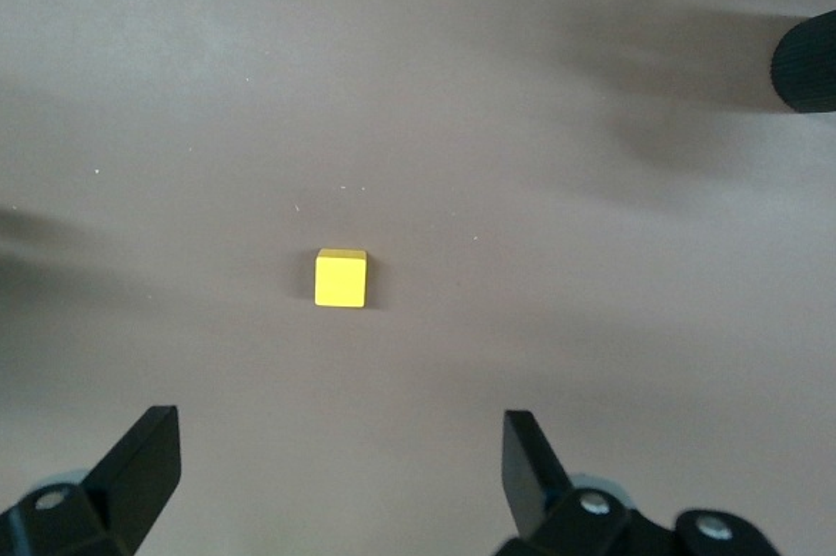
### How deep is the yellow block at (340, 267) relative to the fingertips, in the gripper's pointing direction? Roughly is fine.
approximately 15 inches

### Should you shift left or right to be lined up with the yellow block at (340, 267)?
left

